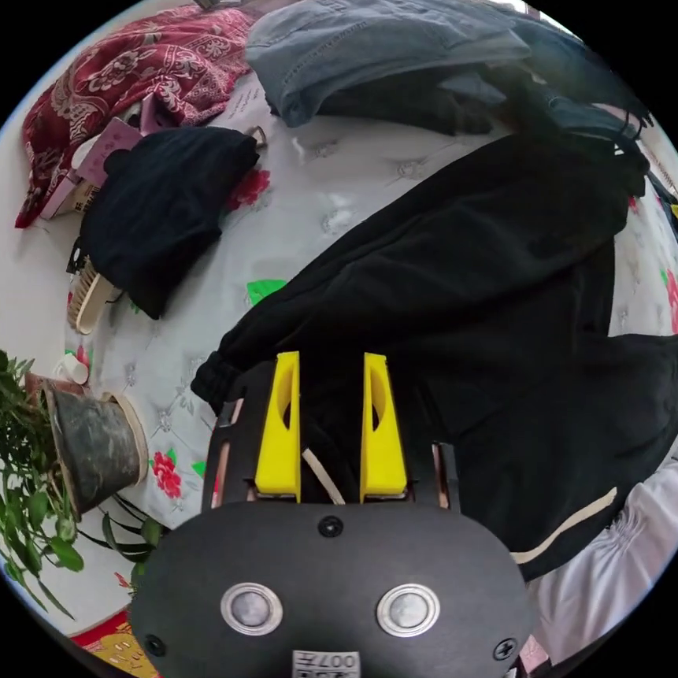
Question: If you stretched a string from the surface at 271,256 straight to the white floral mattress at 325,183, how long would it be (mm)?
Answer: 121

Question: From where this photo was taken, how far away is the surface at 274,201 (mm)?
Answer: 259

Question: camera to the white floral mattress at 325,183 distance pls
Answer in mm.
Answer: 249

